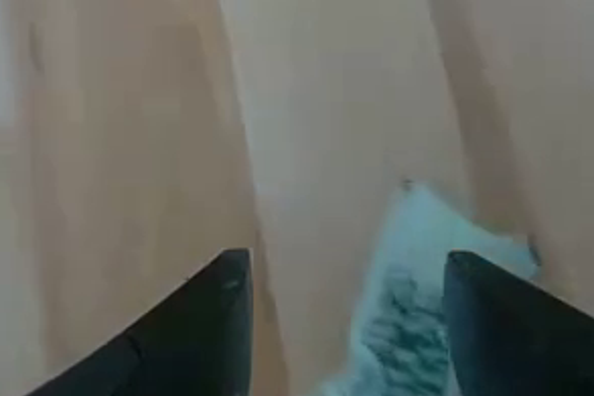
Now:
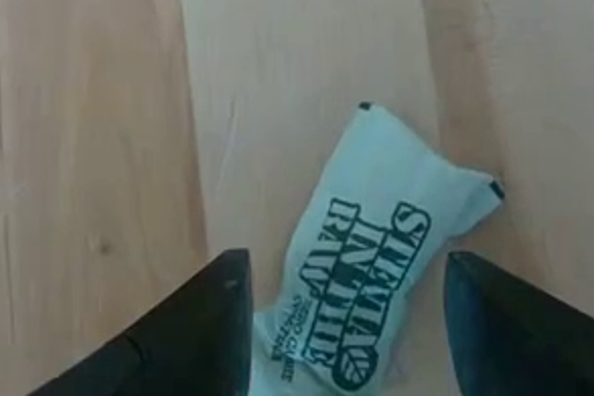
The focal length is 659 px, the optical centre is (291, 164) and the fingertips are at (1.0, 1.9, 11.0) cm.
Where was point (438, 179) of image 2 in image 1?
[476, 245]
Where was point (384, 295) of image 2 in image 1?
[443, 358]
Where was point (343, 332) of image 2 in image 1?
[410, 395]
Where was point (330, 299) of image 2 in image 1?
[395, 365]
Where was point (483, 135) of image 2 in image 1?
[513, 205]
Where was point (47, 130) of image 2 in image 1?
[128, 231]
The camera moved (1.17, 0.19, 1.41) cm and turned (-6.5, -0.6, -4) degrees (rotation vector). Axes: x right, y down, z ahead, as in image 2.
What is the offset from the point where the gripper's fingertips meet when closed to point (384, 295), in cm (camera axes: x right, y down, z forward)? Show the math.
Same point in image 1: (443, 358)
Lens distortion: small
Corrected for the turn = (443, 358) rotated by (6.5, 0.6, 4) degrees = (435, 289)
Shift in x = 435 - 384 = 51 px
Pixels from centre = 435 - 291 = 144 px
Depth = (focal length * move right - pixels from centre * move ahead) / shift = (659 * 1.17 - 144 * 1.41) / 51 = (771.03 - 203.04) / 51 = 567.99 / 51 = 11.1 cm
Right of the camera = (x - centre x) * depth / focal length = (384 - 291) * 11.1 / 659 = 1.6 cm
Down from the camera = (y - centre y) * depth / focal length = (295 - 164) * 11.1 / 659 = 2.2 cm
From the fingertips = (right, down, depth) - fingertips = (1.6, 2.2, 11.1) - (1.0, 1.9, 11.0) = (0.6, 0.3, 0.1) cm
Between the fingers? yes
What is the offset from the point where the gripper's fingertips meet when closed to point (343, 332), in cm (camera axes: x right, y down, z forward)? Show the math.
Same point in image 1: (410, 395)
Lens distortion: small
Corrected for the turn = (410, 395) rotated by (6.5, 0.6, 4) degrees = (400, 322)
Shift in x = 400 - 343 = 57 px
Pixels from centre = 400 - 291 = 109 px
Depth = (focal length * move right - pixels from centre * move ahead) / shift = (659 * 1.17 - 109 * 1.41) / 57 = (771.03 - 153.69) / 57 = 617.34 / 57 = 10.8 cm
Right of the camera = (x - centre x) * depth / focal length = (343 - 291) * 10.8 / 659 = 0.9 cm
Down from the camera = (y - centre y) * depth / focal length = (332 - 164) * 10.8 / 659 = 2.8 cm
From the fingertips = (right, down, depth) - fingertips = (0.9, 2.8, 10.8) - (1.0, 1.9, 11.0) = (-0.1, 0.9, -0.2) cm
Between the fingers? yes
